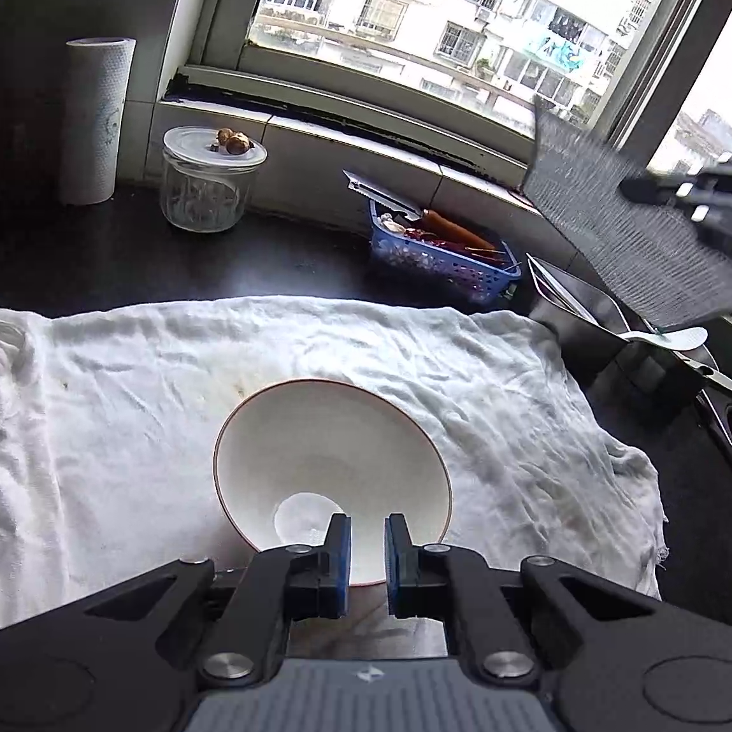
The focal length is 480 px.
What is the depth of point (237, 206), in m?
0.432
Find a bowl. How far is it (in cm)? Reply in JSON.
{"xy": [306, 450], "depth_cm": 25.8}
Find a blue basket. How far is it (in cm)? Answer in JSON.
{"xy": [483, 283], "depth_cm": 47.8}
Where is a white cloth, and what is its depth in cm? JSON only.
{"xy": [72, 481], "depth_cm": 22.6}
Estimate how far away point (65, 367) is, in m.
0.273
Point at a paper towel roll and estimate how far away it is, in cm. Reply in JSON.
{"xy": [97, 62], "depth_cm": 29.8}
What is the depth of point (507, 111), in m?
0.529
